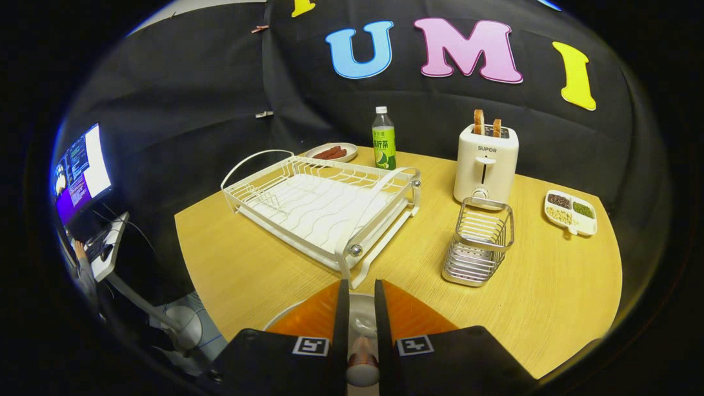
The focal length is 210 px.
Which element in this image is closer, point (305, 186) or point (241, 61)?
point (305, 186)

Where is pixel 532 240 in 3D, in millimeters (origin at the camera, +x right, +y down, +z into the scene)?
(311, 85, 259)

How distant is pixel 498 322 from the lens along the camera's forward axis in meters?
0.159

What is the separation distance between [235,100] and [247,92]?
8.4 centimetres

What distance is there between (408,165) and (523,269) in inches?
18.88

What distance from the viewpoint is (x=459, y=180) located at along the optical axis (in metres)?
0.377

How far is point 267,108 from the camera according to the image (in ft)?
3.201

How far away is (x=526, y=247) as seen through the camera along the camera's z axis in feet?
0.822

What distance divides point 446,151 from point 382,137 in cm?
32.1

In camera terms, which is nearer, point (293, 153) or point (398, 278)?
point (398, 278)

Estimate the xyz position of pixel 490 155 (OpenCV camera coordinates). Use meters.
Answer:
(0.240, -0.085, 0.303)

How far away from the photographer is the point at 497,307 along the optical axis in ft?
0.584

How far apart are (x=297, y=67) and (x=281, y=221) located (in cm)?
87.8

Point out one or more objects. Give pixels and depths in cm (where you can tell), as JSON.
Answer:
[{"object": "white wire dish rack", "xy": [320, 206]}, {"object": "divided snack tray", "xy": [570, 211]}, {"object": "wooden table", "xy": [255, 267], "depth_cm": 31.2}, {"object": "spoon", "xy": [362, 358]}, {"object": "monitor", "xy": [80, 173]}, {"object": "green bottle", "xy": [384, 140], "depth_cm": 50.4}]

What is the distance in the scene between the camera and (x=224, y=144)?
0.886m

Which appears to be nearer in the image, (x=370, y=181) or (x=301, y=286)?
(x=301, y=286)

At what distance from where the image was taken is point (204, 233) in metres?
0.424

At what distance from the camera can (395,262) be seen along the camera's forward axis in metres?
0.291
